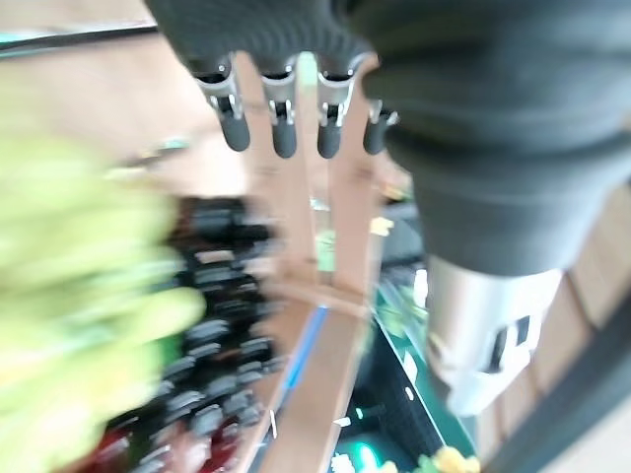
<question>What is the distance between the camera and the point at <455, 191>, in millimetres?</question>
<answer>About 62 millimetres.</answer>
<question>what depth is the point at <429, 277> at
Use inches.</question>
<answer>Roughly 3.6 inches.</answer>
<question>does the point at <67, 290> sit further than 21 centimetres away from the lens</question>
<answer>No</answer>
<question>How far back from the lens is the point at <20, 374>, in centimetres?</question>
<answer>8.1 centimetres.</answer>
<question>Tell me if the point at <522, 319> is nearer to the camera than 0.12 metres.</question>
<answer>Yes</answer>
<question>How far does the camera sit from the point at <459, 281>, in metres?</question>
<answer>Its depth is about 0.082 metres.</answer>
